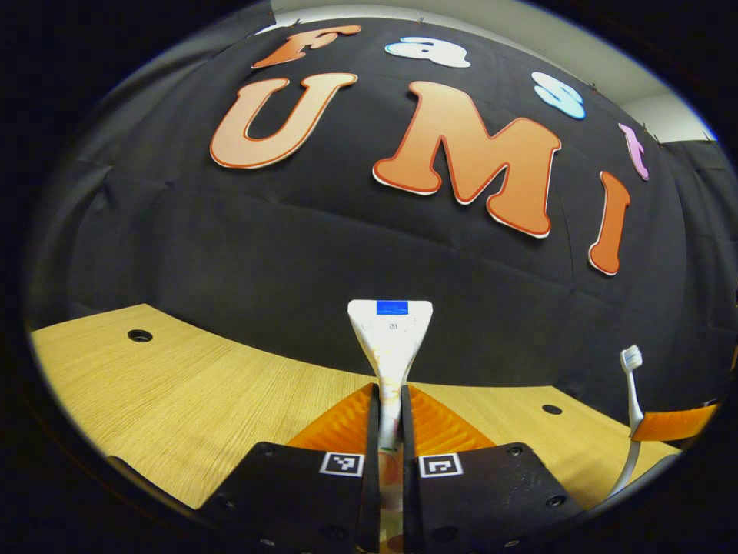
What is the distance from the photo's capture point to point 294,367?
46.7cm

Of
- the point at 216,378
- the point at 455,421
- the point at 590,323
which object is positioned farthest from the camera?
the point at 590,323

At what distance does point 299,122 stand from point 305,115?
0.024 meters

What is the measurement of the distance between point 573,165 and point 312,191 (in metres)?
0.642

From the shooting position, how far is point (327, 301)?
0.473m

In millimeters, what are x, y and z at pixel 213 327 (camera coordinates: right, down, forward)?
(-367, 130, 482)

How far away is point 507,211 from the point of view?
428mm

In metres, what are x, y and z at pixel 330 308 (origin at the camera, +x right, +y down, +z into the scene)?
(-0.075, 0.069, 0.476)

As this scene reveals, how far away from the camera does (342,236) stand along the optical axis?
1.482 ft

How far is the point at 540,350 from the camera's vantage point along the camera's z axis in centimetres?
49.0

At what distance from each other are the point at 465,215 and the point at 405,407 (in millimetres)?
432

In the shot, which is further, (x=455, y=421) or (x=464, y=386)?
(x=464, y=386)

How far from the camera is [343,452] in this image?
69mm

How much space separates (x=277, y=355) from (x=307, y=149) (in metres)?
0.496

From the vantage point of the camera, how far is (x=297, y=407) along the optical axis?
0.338 m

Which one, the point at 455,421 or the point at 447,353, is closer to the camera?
the point at 455,421

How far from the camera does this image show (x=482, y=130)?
405mm

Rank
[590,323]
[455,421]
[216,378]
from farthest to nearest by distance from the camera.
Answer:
[590,323], [216,378], [455,421]

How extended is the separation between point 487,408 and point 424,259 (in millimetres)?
398

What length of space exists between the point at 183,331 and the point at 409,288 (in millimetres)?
528

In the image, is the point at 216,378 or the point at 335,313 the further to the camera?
the point at 335,313

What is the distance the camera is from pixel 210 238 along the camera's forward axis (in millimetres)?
451

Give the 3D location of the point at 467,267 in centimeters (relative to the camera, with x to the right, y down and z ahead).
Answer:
(19.8, -2.3, 46.5)
